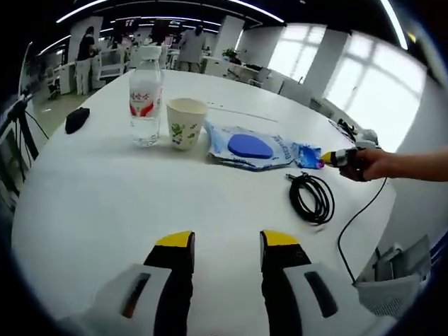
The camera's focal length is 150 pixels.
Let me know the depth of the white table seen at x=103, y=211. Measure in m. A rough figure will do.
0.15m
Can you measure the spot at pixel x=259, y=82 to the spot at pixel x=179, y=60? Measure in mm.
1679mm
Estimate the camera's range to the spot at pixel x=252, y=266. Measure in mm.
157mm
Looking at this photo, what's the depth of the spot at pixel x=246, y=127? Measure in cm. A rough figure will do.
41cm
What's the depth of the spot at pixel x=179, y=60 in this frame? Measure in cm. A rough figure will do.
201cm
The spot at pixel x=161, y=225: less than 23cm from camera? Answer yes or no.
Yes
